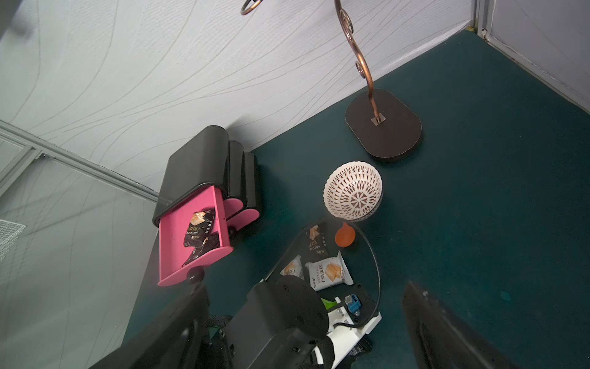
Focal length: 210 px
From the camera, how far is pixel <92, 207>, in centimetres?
Around 67.8cm
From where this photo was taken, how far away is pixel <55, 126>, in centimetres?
Around 57.4cm
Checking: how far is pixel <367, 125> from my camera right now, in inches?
Around 19.5in
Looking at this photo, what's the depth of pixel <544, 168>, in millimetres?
Around 310mm
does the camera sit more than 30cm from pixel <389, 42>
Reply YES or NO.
YES
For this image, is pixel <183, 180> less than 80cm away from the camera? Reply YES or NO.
YES
